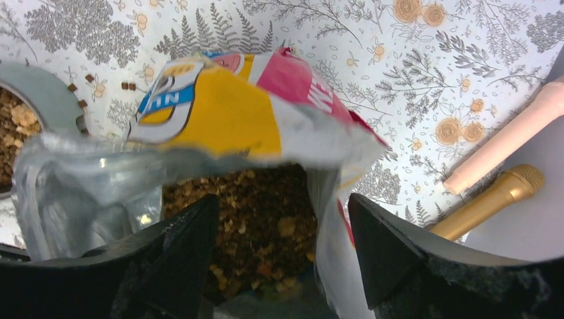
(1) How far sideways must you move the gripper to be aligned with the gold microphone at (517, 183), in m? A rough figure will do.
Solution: right: 0.34
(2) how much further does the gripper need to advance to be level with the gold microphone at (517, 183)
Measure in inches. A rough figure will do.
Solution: 6
